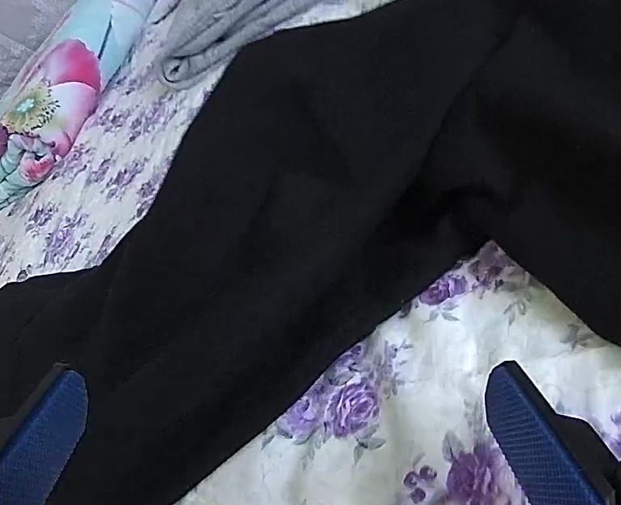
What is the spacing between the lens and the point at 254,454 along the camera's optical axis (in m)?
0.18

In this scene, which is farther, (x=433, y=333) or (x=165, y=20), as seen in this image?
(x=165, y=20)

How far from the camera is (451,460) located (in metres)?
0.14

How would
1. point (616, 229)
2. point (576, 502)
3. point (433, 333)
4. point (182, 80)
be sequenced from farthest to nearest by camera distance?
point (182, 80)
point (433, 333)
point (616, 229)
point (576, 502)

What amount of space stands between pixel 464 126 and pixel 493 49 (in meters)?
0.05

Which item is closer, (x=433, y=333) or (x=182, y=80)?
(x=433, y=333)

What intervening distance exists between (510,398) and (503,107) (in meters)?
0.11

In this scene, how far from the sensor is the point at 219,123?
0.602ft

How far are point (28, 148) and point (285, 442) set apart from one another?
2.009 ft

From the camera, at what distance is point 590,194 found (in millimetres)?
136

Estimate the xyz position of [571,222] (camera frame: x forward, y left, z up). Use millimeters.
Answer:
(141, -82, 8)

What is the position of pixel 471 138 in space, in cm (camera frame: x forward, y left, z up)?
(17.3, -5.9, 4.1)

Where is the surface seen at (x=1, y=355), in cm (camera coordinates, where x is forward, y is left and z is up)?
(34.2, 24.8, -8.6)

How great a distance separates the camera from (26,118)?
1.910ft

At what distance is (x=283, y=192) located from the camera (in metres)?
0.20

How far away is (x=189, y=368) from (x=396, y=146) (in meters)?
0.12

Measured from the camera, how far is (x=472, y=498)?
0.13 m

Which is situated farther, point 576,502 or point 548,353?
point 548,353

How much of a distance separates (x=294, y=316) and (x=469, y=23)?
0.15 metres

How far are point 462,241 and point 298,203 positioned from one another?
0.208ft

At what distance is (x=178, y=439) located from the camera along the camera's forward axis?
0.18m

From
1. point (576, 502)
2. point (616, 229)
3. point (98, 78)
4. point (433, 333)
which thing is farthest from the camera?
point (98, 78)

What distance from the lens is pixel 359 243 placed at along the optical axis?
0.586ft
